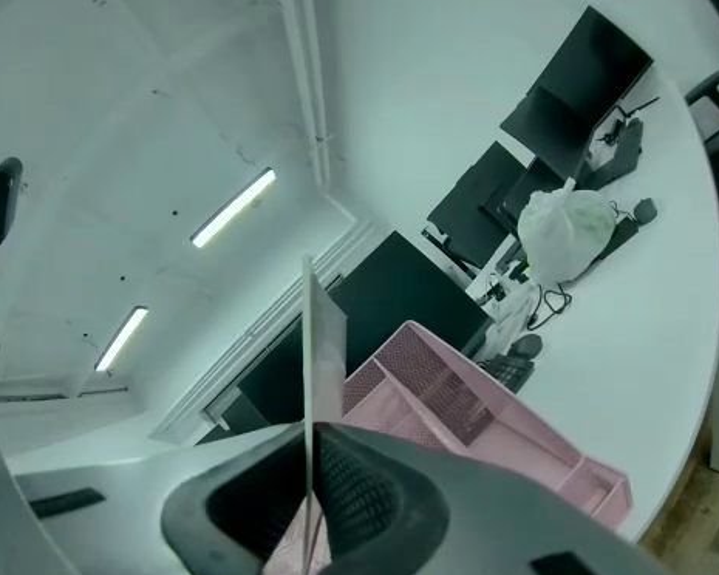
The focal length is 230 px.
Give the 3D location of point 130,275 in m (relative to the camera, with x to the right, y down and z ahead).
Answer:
(-2.580, -0.165, 1.909)

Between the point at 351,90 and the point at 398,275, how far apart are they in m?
2.32

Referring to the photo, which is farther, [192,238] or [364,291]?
[192,238]

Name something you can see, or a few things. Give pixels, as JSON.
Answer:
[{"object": "notebook", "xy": [310, 342]}]

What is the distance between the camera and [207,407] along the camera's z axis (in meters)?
3.00

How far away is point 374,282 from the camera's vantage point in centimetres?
52.5

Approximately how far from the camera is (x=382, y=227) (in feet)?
11.81

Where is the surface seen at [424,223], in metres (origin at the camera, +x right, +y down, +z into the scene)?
(0.792, -0.770, 2.798)

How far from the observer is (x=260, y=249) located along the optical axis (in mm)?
3078

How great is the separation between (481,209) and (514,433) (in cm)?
85.8

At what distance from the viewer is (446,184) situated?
83.26 inches

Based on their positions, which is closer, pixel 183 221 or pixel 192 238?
pixel 192 238

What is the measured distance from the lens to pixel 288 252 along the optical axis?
313.2 centimetres

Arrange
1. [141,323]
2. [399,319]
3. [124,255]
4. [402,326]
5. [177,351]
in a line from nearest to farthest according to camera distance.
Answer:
[402,326], [399,319], [124,255], [141,323], [177,351]

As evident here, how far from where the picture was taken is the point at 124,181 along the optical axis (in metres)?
1.33

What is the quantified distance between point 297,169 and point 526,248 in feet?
10.34

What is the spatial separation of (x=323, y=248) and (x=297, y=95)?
6.369ft

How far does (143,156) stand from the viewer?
1346 mm
